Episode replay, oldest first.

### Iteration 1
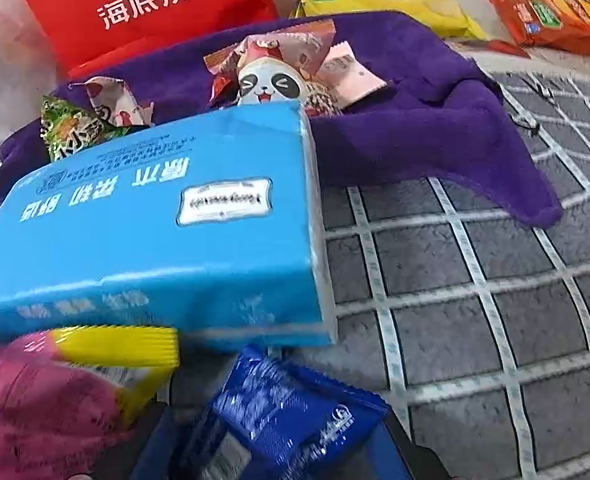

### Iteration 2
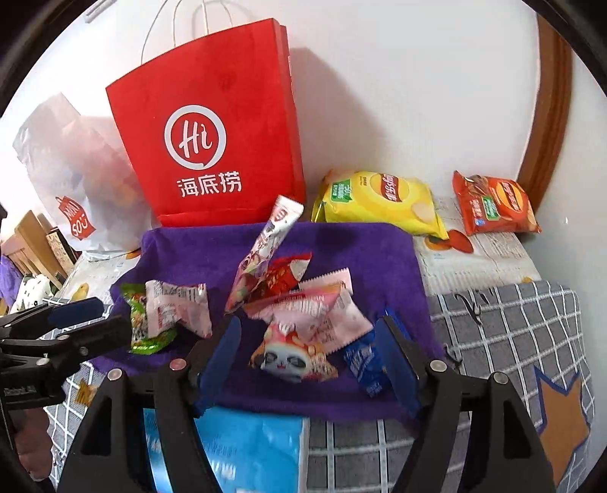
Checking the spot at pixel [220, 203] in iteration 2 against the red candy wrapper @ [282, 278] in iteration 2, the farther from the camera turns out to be the spot at pixel [220, 203] in iteration 2.

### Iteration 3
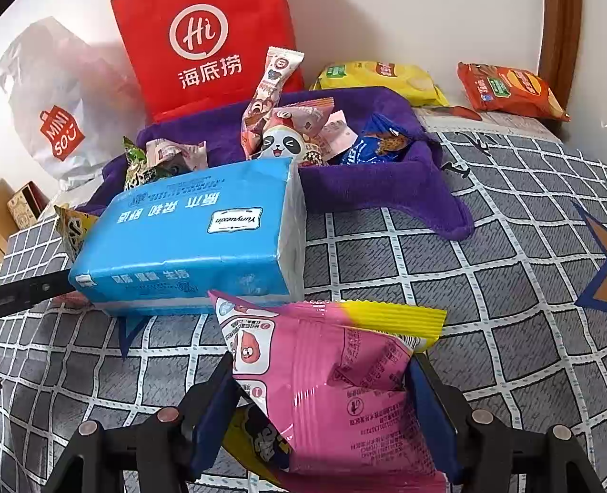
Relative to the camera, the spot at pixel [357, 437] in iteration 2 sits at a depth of 14.6 cm.
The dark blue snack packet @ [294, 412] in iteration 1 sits 9.9 cm from the camera.
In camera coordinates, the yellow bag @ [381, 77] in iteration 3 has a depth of 35.1 cm.
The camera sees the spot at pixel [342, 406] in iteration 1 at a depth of 9.8 cm.
